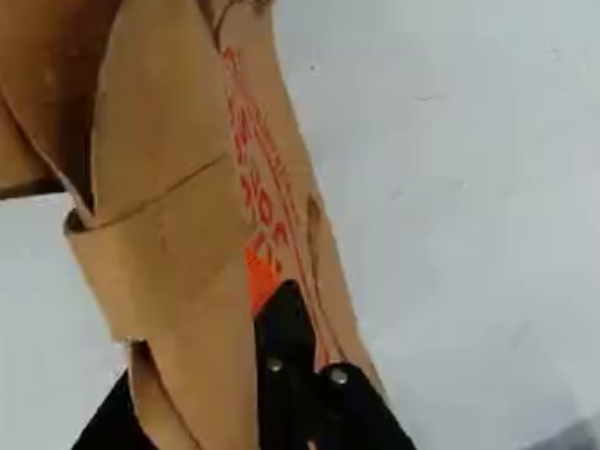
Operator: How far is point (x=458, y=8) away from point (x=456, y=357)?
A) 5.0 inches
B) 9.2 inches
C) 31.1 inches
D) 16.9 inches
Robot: D)
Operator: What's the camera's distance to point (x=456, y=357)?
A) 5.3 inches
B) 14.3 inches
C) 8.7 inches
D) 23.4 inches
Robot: D)
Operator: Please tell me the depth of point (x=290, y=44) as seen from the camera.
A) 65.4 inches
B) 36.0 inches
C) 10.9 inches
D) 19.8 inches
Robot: D)
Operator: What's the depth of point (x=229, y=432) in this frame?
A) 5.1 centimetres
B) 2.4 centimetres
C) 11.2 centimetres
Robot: C)
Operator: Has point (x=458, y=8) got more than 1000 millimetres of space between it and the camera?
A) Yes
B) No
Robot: B)
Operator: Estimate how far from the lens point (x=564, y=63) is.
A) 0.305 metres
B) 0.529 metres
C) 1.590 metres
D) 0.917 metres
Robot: B)
